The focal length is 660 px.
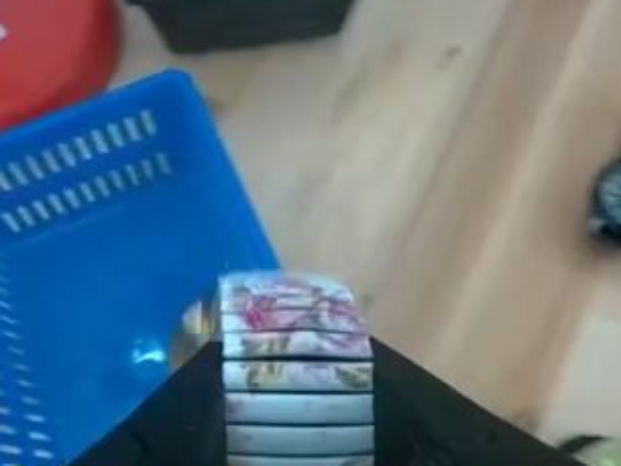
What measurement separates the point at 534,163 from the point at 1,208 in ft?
0.76

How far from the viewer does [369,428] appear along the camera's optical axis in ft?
0.29

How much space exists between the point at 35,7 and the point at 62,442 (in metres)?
0.21

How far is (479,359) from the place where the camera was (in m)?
0.27

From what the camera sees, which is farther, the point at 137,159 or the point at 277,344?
the point at 137,159

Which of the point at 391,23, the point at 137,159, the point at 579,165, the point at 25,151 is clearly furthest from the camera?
the point at 391,23

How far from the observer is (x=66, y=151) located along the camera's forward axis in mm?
257

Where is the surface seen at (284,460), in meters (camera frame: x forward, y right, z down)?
(0.087, -0.004, 0.030)

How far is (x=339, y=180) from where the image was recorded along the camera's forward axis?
30.1 cm

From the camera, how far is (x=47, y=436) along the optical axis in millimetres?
240

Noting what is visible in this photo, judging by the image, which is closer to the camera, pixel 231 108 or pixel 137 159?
pixel 137 159

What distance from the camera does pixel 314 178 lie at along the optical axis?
302mm

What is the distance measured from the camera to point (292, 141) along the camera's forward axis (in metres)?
0.31

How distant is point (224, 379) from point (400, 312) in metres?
0.19

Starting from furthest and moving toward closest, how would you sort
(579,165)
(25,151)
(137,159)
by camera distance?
1. (579,165)
2. (137,159)
3. (25,151)

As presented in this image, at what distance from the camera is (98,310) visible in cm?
26.9

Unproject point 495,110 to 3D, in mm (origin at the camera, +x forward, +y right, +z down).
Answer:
(319, 85, -56)

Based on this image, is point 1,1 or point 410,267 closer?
point 410,267

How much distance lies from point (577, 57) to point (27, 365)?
11.31 inches

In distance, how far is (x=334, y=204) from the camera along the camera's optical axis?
296 mm

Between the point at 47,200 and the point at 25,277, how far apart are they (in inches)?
1.39

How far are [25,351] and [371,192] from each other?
16.2 cm

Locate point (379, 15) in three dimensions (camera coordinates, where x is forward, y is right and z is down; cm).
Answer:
(34.3, 3.4, -11.0)
